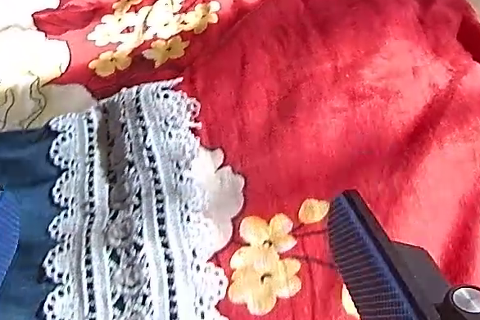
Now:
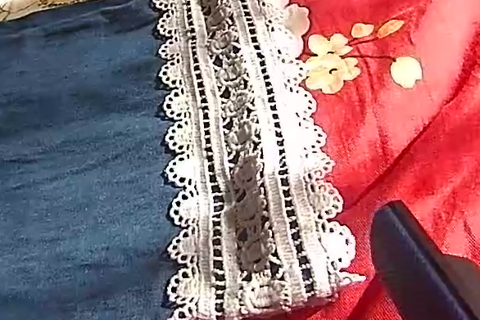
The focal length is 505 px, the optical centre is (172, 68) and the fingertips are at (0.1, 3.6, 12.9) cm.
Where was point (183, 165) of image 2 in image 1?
out of view
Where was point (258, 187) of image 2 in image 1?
out of view
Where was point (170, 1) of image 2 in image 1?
[72, 157]
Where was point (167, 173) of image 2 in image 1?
out of view
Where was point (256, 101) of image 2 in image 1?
out of view
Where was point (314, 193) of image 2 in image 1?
out of view
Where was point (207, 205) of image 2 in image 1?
out of view
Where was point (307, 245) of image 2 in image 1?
out of view
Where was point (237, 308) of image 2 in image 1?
out of view
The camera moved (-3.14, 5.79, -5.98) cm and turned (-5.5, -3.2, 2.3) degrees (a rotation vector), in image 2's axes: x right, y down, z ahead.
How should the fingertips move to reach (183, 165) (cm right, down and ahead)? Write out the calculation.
Match in image 1: out of view, so can't triangulate
Depth by eye: about 21.5 cm
Right of the camera = (x - centre x) * depth / focal length = (183 - 172) * 21.5 / 505 = 0.5 cm
Down from the camera = (y - centre y) * depth / focal length = (165 - 68) * 21.5 / 505 = 4.1 cm
Offset = (right, down, depth) - fingertips = (0.5, 4.1, 21.5) - (0.1, 3.6, 12.9) = (0.4, 0.5, 8.6) cm
Between the fingers? no
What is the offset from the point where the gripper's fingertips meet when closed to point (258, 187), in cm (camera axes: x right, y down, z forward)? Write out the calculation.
Match in image 1: out of view, so can't triangulate
Depth by eye: about 18.8 cm
Right of the camera = (x - centre x) * depth / focal length = (258 - 172) * 18.8 / 505 = 3.2 cm
Down from the camera = (y - centre y) * depth / focal length = (187 - 68) * 18.8 / 505 = 4.4 cm
Offset = (right, down, depth) - fingertips = (3.2, 4.4, 18.8) - (0.1, 3.6, 12.9) = (3.1, 0.8, 5.9) cm
Between the fingers? no
